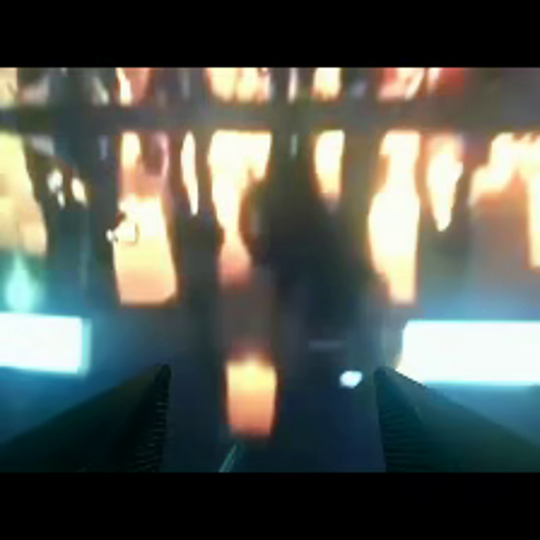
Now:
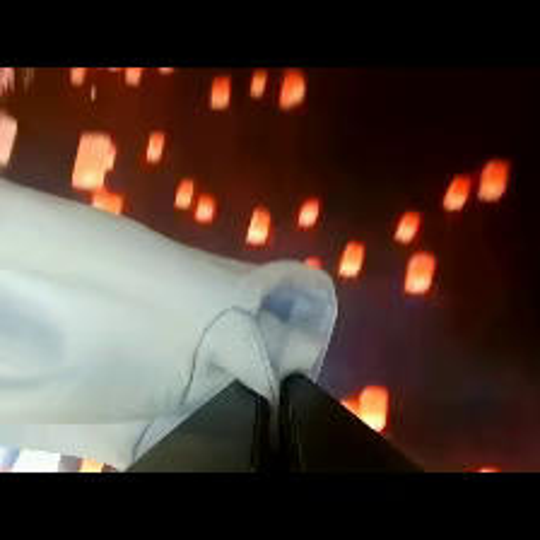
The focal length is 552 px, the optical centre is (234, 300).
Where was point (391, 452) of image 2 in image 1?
on the gripper
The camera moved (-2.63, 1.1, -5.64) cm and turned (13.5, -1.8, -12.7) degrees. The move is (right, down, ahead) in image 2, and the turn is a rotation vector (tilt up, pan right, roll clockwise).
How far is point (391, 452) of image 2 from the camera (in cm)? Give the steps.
Same point in image 1: it moves with the camera, so can't triangulate
Depth by eye ≈ 10.8 cm
